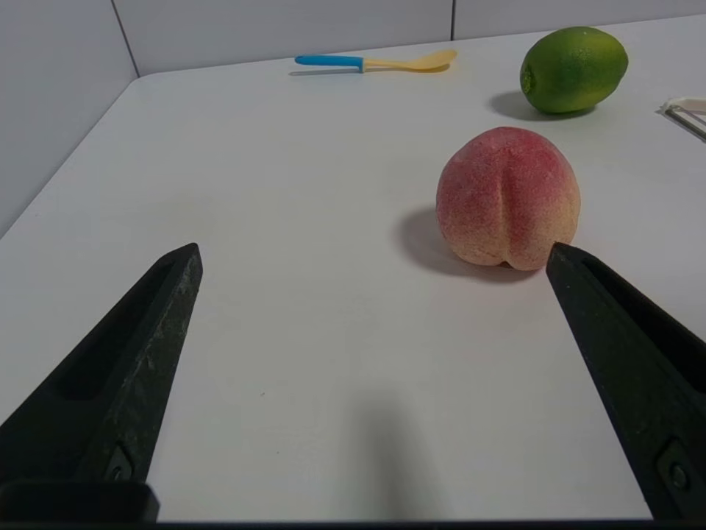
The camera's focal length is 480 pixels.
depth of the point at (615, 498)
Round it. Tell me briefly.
I'd say 0.18 metres.
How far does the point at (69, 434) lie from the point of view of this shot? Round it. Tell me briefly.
0.07 metres.
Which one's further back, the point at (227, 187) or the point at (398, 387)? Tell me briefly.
The point at (227, 187) is the farther one.
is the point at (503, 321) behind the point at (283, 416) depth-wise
Yes
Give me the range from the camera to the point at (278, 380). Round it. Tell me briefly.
About 0.23 metres from the camera.
